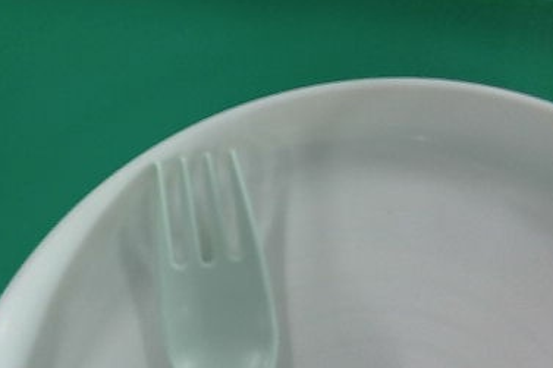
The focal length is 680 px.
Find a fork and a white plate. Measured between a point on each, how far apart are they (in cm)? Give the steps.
Fork: pixel (217, 308), depth ≈ 15.0 cm
White plate: pixel (465, 238), depth ≈ 15.1 cm
Gap across the image ≈ 5.7 cm
Depth gap = 15.1 - 15.0 = 0.1 cm
Total distance = sqrt(gap across the image^2 + depth gap^2) = sqrt(5.7^2 + 0.1^2) = 5.7 cm
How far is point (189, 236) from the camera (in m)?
0.150
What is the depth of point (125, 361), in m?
0.151
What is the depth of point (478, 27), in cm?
15.5
